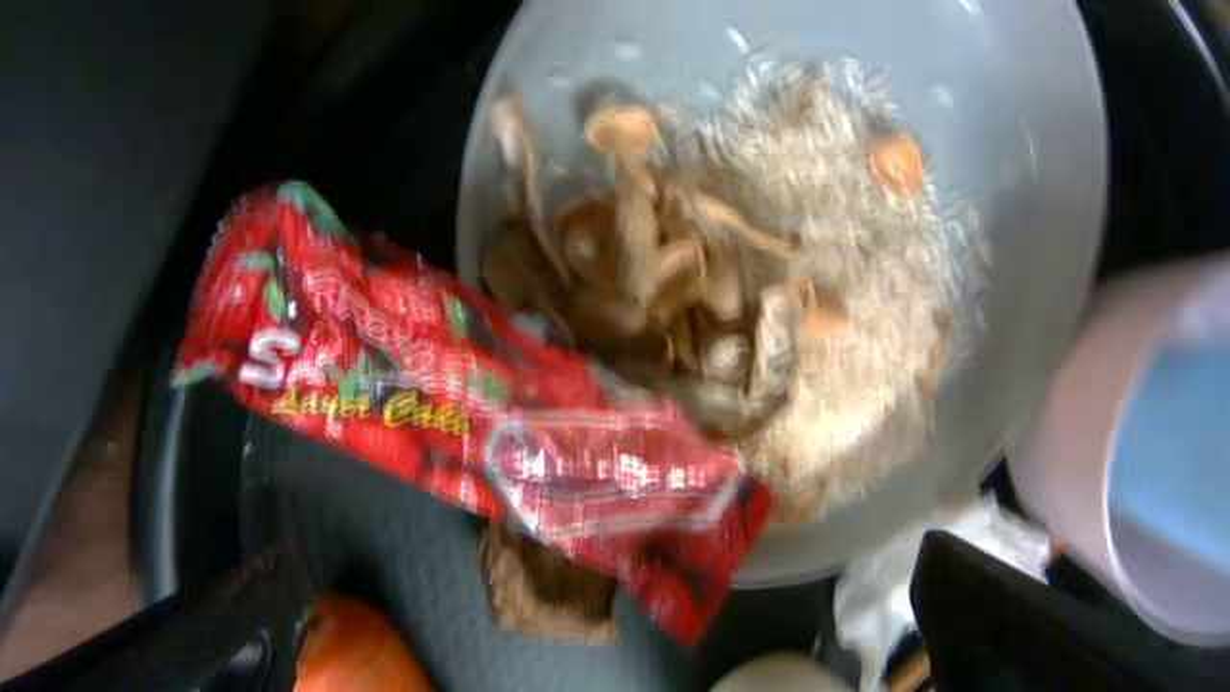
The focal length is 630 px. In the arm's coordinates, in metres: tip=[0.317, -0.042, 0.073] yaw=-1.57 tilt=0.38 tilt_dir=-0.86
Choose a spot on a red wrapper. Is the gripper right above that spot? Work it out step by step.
Red wrapper: pixel (356, 346)
Going straight down, the gripper lands at: (575, 501)
Offset right in the image ≈ -0.037 m
Offset up in the image ≈ 0.031 m
Image right, in the arm's axes = (cos(yaw), sin(yaw)) = (cos(-1.57), sin(-1.57)) = (0.001, -1.000)
Image up, in the arm's axes = (-sin(yaw), cos(yaw)) = (1.000, 0.001)
Move = offset right × image right + offset up × image up = -0.037 × (0.001, -1.000) + 0.031 × (1.000, 0.001) = (0.031, 0.037) m
Target = tip + move = (0.317, -0.042) + (0.031, 0.037) = (0.348, -0.005) m
Length of the move = √(0.031² + 0.037²) = 0.048 m
Lined up (within 0.02 m)? 0.048 ≥ 0.02, so no
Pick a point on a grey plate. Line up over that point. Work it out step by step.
Grey plate: pixel (984, 60)
Going straight down, the gripper lands at: (575, 501)
Offset right in the image ≈ 0.130 m
Offset up in the image ≈ 0.096 m
Image right, in the arm's axes = (cos(yaw), sin(yaw)) = (cos(-1.57), sin(-1.57)) = (0.001, -1.000)
Image up, in the arm's axes = (-sin(yaw), cos(yaw)) = (1.000, 0.001)
Move = offset right × image right + offset up × image up = 0.130 × (0.001, -1.000) + 0.096 × (1.000, 0.001) = (0.096, -0.130) m
Target = tip + move = (0.317, -0.042) + (0.096, -0.130) = (0.413, -0.172) m
Length of the move = √(0.096² + (-0.130)²) = 0.162 m
Lined up to begin with (within 0.02 m)? 0.162 ≥ 0.02, so no
